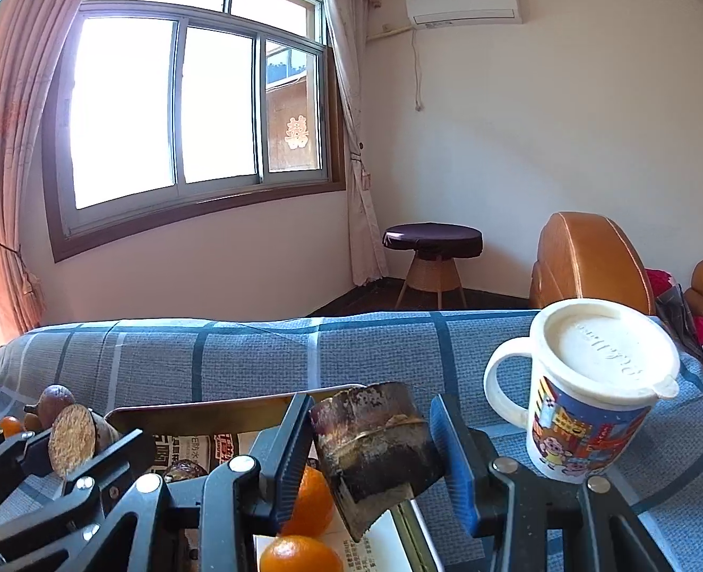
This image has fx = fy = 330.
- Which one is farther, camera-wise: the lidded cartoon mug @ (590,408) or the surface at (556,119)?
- The surface at (556,119)
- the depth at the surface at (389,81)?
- 6.9 ft
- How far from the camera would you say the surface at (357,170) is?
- 7.1 ft
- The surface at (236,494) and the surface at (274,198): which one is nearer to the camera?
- The surface at (236,494)
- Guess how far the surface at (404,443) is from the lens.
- 0.3 ft
